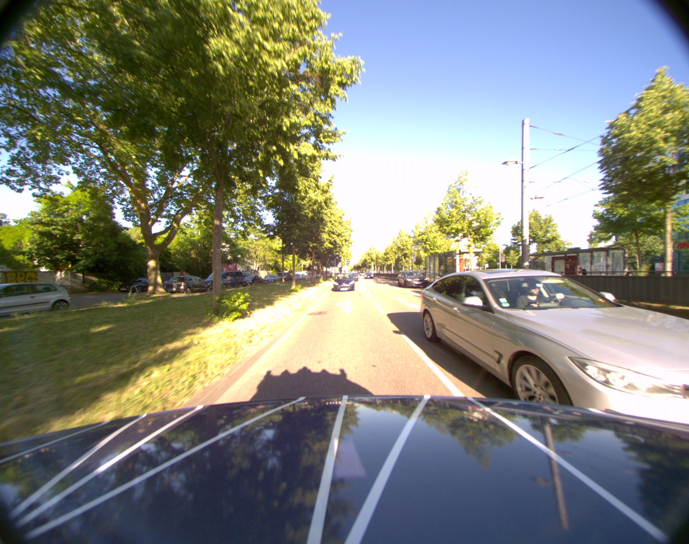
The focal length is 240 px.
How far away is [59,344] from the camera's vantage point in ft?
16.9

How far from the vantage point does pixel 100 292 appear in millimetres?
23159

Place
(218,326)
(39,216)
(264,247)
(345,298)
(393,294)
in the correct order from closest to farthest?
1. (218,326)
2. (345,298)
3. (393,294)
4. (39,216)
5. (264,247)

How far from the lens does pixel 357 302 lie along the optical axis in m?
12.9

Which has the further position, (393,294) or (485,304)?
(393,294)

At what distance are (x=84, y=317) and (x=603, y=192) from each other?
17.5m

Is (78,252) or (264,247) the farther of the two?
(264,247)

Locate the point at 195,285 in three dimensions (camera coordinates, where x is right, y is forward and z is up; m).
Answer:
(-11.63, 18.69, -0.85)

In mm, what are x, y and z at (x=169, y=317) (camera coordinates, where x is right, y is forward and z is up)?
(-5899, 8113, -1429)

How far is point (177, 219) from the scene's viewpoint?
50.5 ft

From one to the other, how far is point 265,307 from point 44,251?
74.3ft

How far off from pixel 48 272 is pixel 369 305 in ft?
88.1

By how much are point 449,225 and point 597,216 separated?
440 inches

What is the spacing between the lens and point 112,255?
21269 millimetres

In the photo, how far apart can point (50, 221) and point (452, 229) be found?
32010 mm

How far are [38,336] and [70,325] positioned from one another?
1.41 meters

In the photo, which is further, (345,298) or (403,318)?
(345,298)

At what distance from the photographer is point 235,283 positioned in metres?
24.5

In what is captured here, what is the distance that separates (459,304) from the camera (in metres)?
4.18

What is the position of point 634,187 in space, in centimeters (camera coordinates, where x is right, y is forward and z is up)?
(834, 699, 252)

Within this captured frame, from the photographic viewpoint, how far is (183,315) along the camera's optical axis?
8.32m

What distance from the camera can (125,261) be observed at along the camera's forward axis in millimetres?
24036

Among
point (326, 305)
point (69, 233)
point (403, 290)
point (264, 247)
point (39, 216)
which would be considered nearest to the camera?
point (326, 305)
